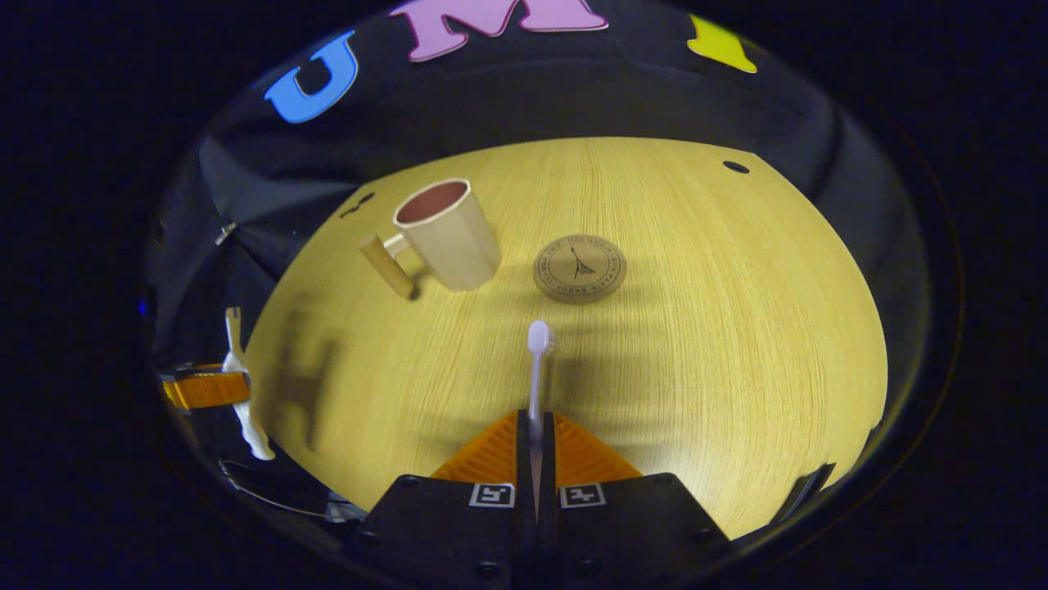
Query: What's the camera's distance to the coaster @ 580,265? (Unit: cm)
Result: Close to 25.0 centimetres.
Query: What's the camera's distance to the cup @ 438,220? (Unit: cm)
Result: Close to 19.2 centimetres.
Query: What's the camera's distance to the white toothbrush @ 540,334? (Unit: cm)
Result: Close to 16.5 centimetres.
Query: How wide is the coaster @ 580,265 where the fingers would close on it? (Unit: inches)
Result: Just about 3.5 inches.
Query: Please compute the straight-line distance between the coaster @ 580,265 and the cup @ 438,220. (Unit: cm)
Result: They're about 13.9 centimetres apart.
